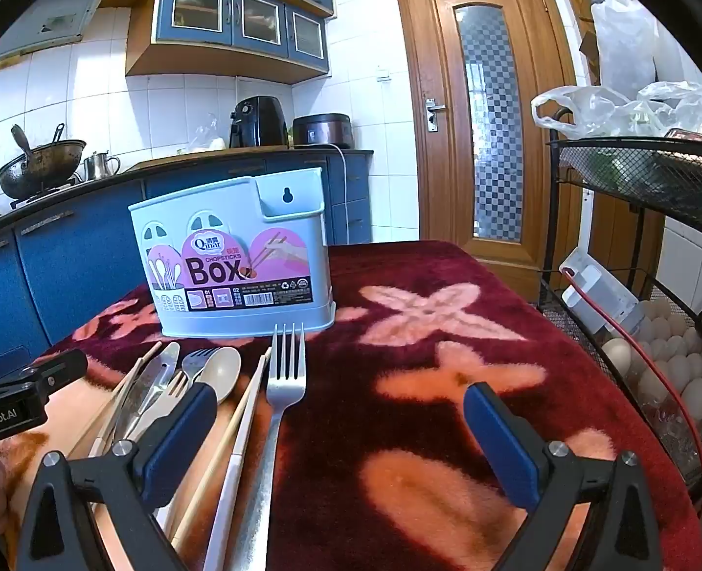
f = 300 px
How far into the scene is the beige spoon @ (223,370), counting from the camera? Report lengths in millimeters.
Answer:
about 185mm
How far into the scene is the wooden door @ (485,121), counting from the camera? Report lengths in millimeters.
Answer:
about 1196mm
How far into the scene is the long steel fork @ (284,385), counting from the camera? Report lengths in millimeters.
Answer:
about 181mm
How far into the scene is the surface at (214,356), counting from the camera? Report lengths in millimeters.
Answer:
about 197mm
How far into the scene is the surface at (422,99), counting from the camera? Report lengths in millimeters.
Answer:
about 1283mm
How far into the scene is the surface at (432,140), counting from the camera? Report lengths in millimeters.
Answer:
about 1355mm
